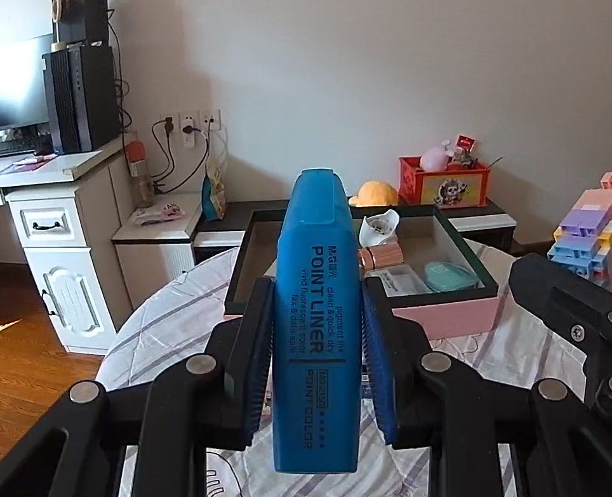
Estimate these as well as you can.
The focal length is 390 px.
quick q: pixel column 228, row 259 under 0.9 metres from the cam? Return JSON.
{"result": true}
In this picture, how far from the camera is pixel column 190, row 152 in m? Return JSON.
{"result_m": 1.50}
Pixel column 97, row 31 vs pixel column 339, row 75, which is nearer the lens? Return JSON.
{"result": "pixel column 97, row 31"}
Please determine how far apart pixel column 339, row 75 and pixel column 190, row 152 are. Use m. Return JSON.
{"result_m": 0.67}
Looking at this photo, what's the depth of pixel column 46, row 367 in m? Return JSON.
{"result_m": 1.23}
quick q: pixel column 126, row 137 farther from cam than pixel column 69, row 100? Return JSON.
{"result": true}
